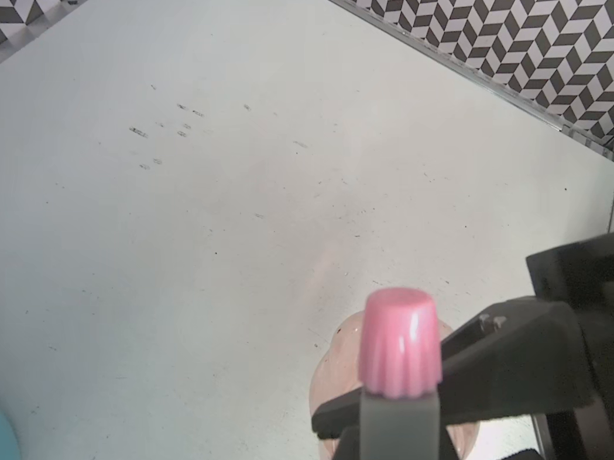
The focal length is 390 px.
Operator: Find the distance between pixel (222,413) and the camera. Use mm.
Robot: ~362 mm
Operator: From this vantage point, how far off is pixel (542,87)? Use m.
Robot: ~0.534 m
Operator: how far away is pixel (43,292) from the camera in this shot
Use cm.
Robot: ~39.0 cm
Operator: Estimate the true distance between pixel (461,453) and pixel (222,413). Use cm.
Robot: ~27.4 cm
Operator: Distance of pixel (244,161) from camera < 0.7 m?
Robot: Yes
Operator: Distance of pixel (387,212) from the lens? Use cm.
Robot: ~43.7 cm
